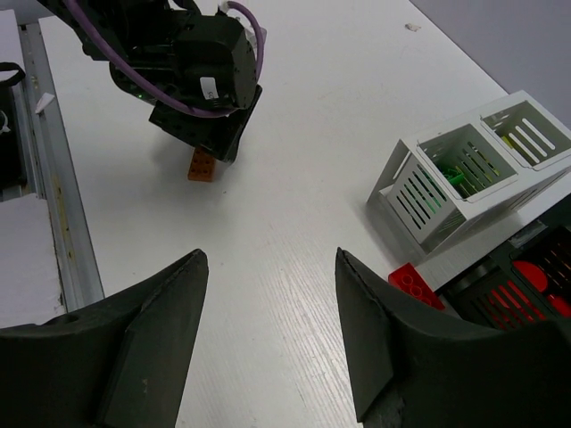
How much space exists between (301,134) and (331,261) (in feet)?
0.685

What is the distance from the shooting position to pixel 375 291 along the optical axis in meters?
0.099

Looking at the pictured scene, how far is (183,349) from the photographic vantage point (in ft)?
0.386

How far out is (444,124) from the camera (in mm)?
379

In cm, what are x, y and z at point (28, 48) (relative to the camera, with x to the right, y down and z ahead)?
(-44.4, -29.4, 59.6)

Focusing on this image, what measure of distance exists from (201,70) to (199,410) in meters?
0.319

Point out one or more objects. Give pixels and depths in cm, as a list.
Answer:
- red lego [413,283]: 40.3 cm

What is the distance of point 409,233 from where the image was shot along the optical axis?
441 mm

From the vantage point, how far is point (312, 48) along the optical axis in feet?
2.076

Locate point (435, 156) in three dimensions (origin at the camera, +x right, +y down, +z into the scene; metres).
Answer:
(0.179, -0.075, 0.415)

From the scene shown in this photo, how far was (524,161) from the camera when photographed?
0.360 m

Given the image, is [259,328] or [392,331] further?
[259,328]

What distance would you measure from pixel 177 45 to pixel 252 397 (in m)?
0.333

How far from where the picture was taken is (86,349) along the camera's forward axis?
0.060 metres

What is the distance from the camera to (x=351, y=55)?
0.630m

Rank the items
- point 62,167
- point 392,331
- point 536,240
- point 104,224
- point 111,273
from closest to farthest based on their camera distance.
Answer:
point 392,331
point 536,240
point 111,273
point 104,224
point 62,167

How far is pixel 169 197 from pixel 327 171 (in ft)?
0.723

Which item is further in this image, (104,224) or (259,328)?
(104,224)
